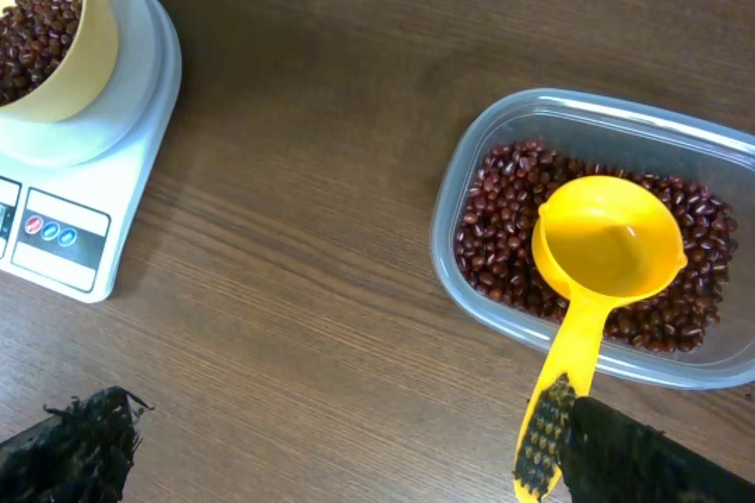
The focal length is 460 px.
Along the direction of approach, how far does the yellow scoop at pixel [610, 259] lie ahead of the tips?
It's 13.7cm.
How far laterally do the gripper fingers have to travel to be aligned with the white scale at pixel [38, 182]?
For the white scale: 21.7cm to the left.
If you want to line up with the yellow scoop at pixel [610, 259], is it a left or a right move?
Right, no doubt.
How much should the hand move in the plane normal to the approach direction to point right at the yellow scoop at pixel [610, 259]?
It's 13.0cm to the right and 2.8cm down in the gripper's frame.
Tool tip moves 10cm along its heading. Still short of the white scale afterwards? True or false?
True.
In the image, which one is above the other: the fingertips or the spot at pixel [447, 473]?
The fingertips appear above the spot at pixel [447, 473] in the image.
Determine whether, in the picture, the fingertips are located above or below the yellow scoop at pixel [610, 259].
The fingertips appear below the yellow scoop at pixel [610, 259] in the picture.
